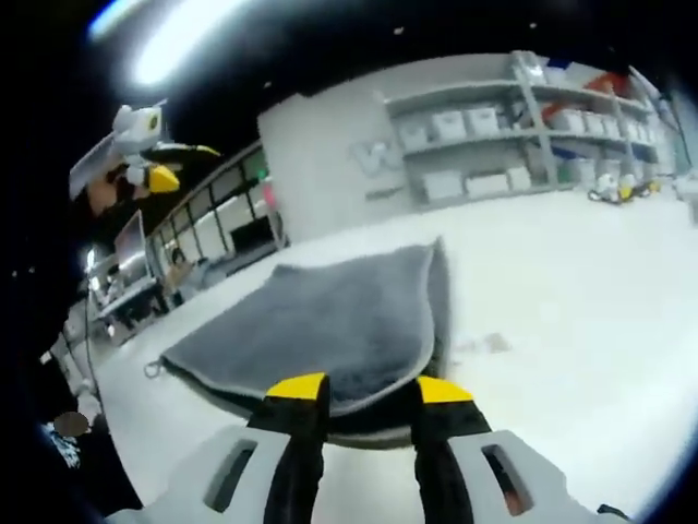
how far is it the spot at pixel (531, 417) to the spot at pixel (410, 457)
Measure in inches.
2.5

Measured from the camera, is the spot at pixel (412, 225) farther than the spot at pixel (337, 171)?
No

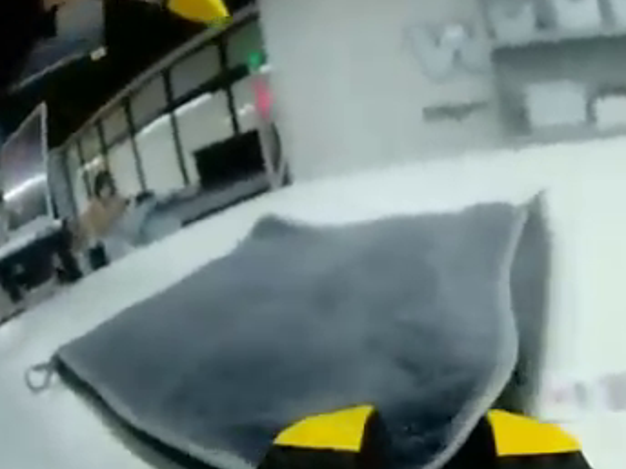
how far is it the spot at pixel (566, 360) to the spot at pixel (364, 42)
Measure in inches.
115.4

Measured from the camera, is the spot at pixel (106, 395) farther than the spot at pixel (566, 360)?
Yes

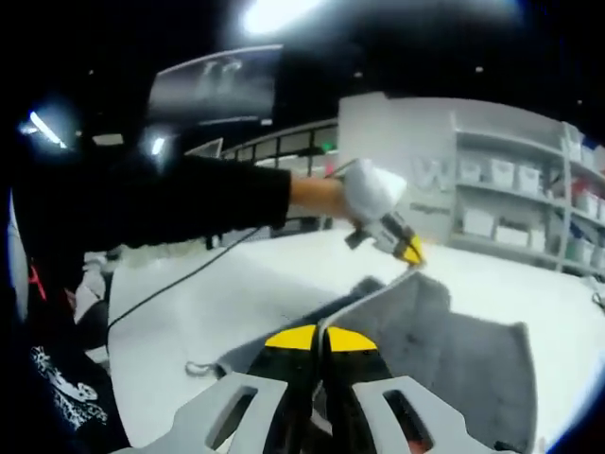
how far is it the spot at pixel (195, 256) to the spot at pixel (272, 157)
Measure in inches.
174.1

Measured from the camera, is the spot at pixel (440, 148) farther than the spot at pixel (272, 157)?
No

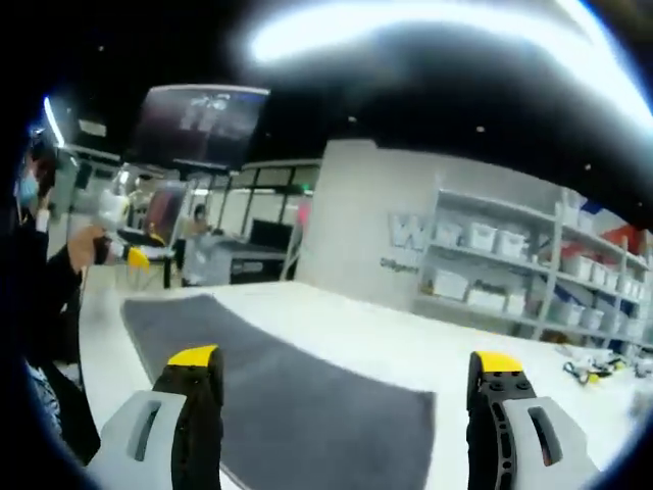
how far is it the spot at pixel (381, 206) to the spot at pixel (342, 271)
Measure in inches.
40.2

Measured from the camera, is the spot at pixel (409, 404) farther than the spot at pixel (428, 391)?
No

